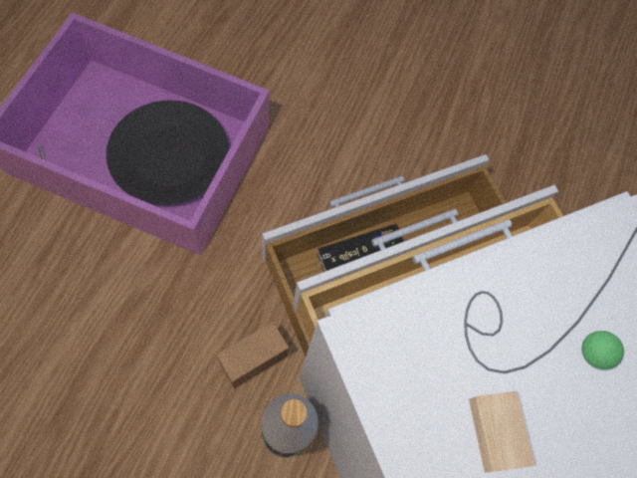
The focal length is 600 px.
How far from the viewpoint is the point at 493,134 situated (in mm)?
1240

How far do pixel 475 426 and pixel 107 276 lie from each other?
0.69m

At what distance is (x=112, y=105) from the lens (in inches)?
46.77

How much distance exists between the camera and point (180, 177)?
3.727 ft

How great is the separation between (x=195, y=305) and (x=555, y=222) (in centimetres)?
60.7

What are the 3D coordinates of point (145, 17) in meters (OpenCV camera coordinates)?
(-0.366, -0.470, 1.279)

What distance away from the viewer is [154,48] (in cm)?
110.6

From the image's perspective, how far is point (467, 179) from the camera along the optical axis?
110.0cm

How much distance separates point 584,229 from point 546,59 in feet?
2.37

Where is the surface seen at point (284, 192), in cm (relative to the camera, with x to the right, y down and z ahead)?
(-6.5, -8.8, 115.0)

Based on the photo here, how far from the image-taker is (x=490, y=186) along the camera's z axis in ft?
3.56

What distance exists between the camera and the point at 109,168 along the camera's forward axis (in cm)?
110.8

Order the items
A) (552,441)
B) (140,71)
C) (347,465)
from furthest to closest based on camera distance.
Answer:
1. (140,71)
2. (347,465)
3. (552,441)

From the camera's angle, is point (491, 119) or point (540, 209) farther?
point (491, 119)

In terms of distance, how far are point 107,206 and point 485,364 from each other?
69.9 centimetres

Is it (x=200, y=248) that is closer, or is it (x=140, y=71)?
(x=200, y=248)

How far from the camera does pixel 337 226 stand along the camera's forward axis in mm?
1042
